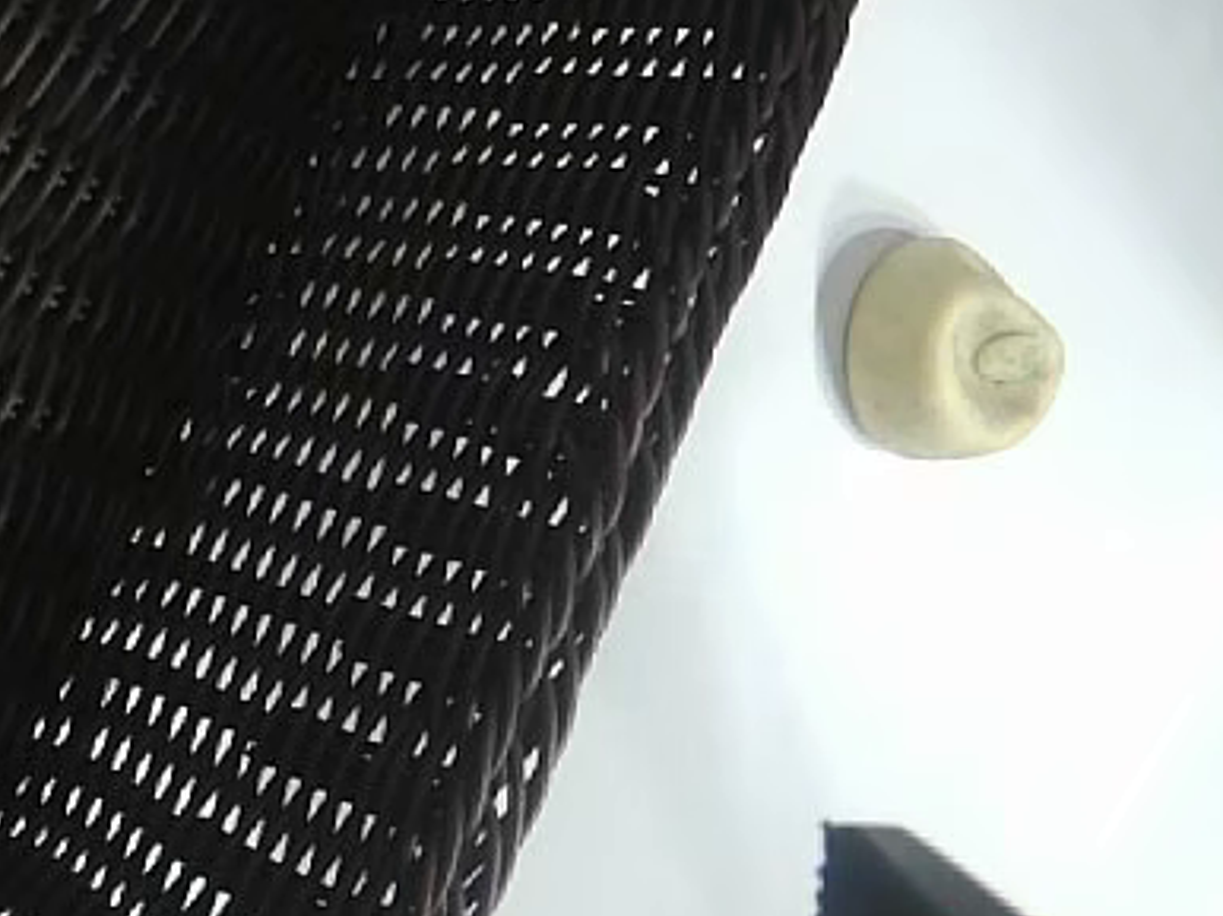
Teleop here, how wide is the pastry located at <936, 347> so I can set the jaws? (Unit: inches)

2.3 inches

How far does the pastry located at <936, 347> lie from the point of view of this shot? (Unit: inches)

That's 16.6 inches.

